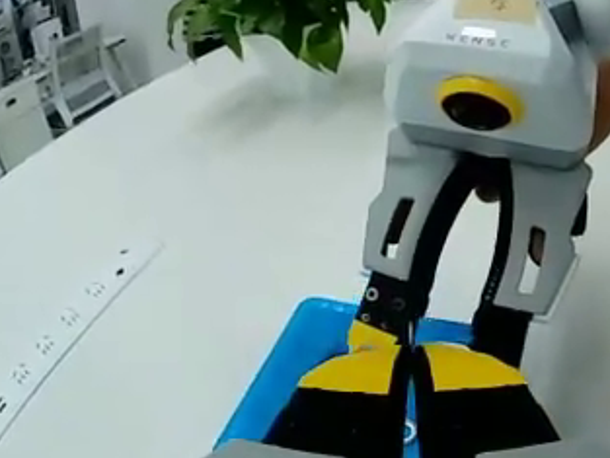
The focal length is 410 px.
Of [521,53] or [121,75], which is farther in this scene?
[121,75]

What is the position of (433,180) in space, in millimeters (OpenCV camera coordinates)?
(54, -20, 166)

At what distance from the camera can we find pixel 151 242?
17.22 inches

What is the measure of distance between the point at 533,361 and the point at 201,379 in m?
0.230

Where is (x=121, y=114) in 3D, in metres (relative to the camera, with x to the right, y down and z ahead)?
(-0.439, -0.241, 0.869)

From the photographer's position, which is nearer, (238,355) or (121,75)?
(238,355)

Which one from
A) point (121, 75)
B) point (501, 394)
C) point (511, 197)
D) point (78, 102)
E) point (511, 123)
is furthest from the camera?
point (121, 75)

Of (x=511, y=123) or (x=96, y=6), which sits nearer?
(x=511, y=123)

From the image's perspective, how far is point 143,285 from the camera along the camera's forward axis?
0.382 meters

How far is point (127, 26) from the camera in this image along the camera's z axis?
2.663 metres

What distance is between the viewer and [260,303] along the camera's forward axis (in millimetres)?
337

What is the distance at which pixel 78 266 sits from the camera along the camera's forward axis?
0.428m

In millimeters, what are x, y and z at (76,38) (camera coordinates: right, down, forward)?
(-1592, -1126, 2215)

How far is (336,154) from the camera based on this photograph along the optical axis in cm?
50.9

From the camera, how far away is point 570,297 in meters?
0.259

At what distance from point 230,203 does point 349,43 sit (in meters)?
0.714

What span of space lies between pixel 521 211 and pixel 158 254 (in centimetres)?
36.4

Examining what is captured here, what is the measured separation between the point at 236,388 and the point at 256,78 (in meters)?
0.739

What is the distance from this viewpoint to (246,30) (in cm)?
59.1

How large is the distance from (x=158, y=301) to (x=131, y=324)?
0.116 feet

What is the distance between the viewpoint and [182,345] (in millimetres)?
315

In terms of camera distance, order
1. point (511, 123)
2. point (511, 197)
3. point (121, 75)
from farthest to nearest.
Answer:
point (121, 75), point (511, 197), point (511, 123)

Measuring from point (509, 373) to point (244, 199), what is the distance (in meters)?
0.405
